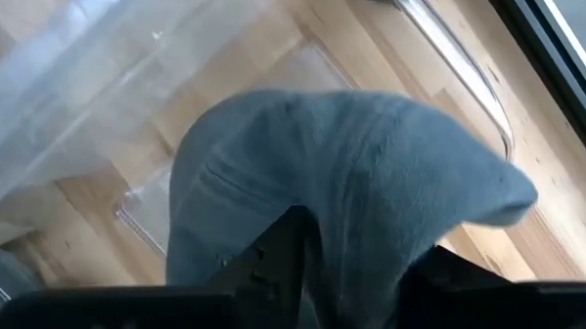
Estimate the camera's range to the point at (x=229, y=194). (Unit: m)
Somewhere near 0.113 metres.
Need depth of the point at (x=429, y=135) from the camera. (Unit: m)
Close to 0.077 metres.
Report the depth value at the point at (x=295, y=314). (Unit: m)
Estimated at 0.080 metres.
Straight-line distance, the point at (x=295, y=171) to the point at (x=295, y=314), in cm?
Estimated: 4.0 centimetres.
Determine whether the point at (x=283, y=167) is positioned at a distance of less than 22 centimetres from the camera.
Yes
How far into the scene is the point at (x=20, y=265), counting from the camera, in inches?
Looks like 9.4 inches.
